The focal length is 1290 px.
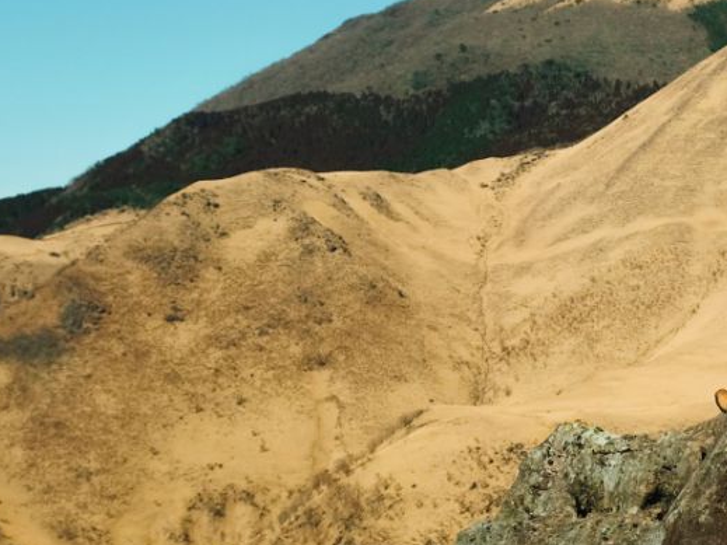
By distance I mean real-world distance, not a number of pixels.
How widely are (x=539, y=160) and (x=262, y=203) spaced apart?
21965 millimetres

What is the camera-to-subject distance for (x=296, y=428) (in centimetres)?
4637

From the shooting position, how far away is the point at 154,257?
55.9 meters

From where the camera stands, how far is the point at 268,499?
4263 centimetres

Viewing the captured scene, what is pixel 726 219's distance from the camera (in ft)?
177

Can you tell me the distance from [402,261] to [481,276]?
12.3ft

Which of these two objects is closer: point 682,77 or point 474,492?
point 474,492

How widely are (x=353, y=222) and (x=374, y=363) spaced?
12676 mm

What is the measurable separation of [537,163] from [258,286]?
26.3 m

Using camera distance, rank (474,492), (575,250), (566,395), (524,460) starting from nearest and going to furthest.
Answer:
(524,460)
(474,492)
(566,395)
(575,250)

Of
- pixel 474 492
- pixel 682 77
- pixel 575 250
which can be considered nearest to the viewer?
pixel 474 492

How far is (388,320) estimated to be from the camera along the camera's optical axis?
52.4 meters

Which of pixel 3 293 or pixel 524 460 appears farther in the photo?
pixel 3 293

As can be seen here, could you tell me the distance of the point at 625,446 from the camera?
8.31 metres

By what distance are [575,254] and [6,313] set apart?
78.7ft

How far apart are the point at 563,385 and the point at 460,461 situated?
15748 mm

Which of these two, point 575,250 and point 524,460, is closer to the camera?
point 524,460

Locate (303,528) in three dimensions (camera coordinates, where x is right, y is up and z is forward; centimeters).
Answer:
(-145, -623, 3139)

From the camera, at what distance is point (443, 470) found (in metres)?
30.2

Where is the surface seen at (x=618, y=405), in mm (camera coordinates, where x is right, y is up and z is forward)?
(6597, -3445, 32918)

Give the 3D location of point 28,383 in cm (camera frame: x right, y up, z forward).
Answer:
(-1234, -410, 4850)

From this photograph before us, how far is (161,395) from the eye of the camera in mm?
48174

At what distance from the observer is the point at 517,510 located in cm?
845
